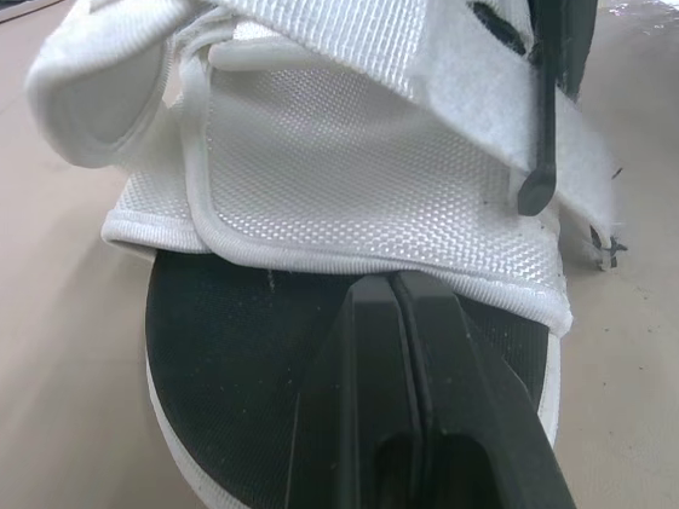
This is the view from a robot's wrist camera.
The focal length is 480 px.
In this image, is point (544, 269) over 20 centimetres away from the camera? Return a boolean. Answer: false
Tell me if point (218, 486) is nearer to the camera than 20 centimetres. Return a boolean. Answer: true
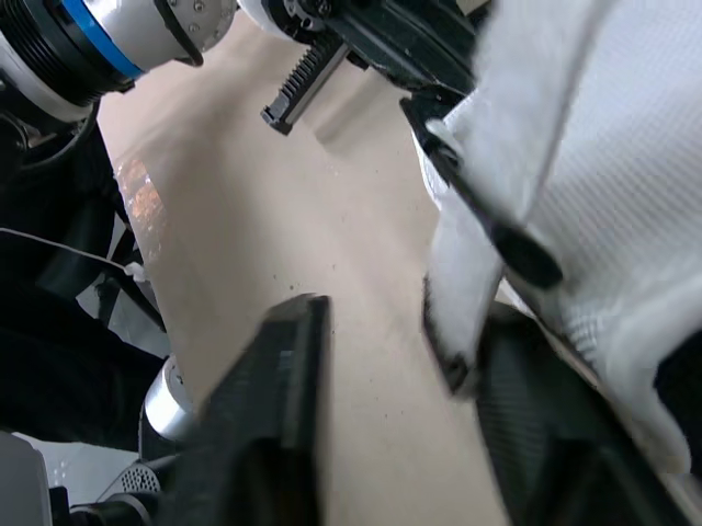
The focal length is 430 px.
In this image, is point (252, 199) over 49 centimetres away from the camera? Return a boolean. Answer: false
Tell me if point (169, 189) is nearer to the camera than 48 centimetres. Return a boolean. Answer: true
